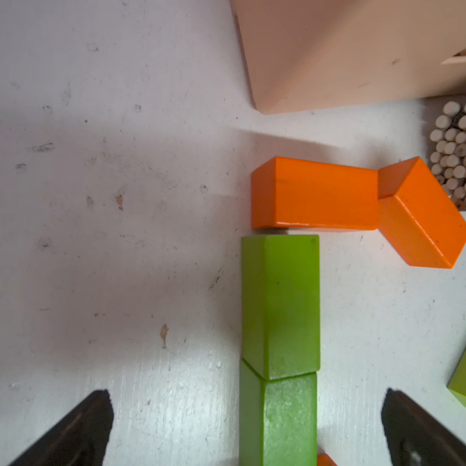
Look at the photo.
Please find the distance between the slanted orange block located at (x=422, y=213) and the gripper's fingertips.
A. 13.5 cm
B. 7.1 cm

A.

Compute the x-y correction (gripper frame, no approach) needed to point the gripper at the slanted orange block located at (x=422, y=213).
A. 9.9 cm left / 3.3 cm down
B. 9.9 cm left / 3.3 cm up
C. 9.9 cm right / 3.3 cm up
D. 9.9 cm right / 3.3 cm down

C.

